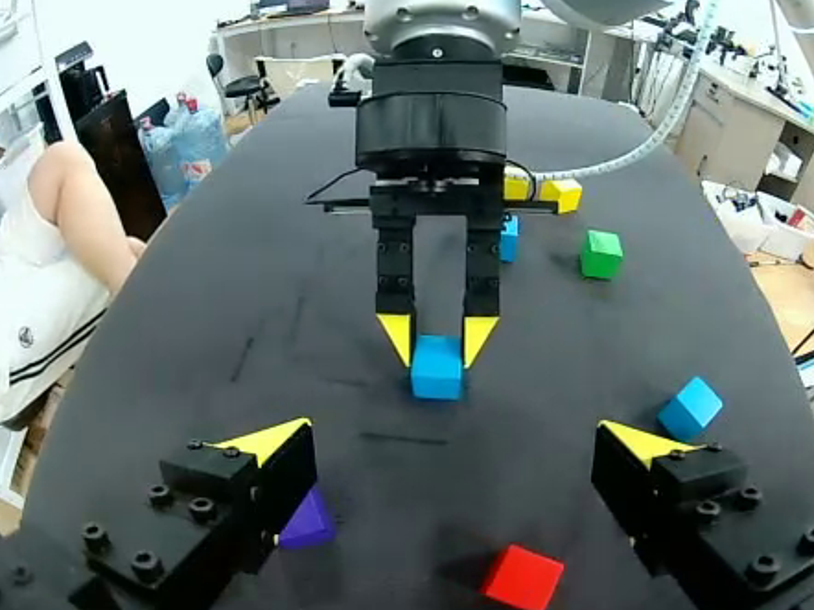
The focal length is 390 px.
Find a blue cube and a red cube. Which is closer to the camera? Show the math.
Blue cube: pixel (437, 369), depth ≈ 22.9 cm
Red cube: pixel (522, 579), depth ≈ 14.6 cm
Comparison: 14.6 < 22.9
Closer to the camera: red cube
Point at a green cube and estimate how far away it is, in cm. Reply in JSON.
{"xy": [604, 249], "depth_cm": 31.4}
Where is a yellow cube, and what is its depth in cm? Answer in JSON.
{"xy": [568, 192], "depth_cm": 37.7}
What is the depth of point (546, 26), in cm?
231.5
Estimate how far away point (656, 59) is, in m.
1.977
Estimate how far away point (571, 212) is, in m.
0.399
